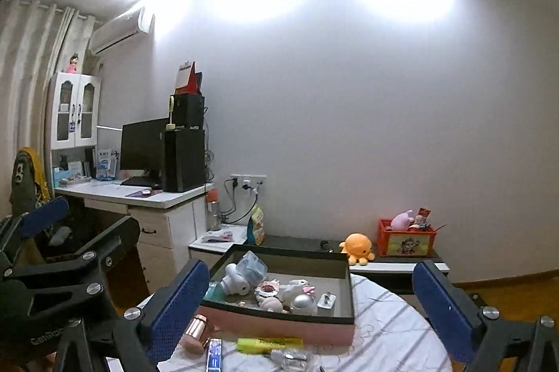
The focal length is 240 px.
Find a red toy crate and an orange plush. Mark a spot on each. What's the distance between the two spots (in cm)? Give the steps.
Red toy crate: pixel (403, 243), depth ≈ 127.7 cm
Orange plush: pixel (356, 245), depth ≈ 122.9 cm
Gap across the image ≈ 28.0 cm
Depth gap = 127.7 − 122.9 = 4.8 cm
Straight-line distance = √(gap across the image² + depth gap²) = √(28.0² + 4.8²) = 28.4 cm
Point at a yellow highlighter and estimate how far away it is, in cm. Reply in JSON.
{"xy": [246, 345], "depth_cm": 30.4}
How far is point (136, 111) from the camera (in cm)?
154.8
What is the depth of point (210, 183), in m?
1.529
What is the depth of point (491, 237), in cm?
140.8
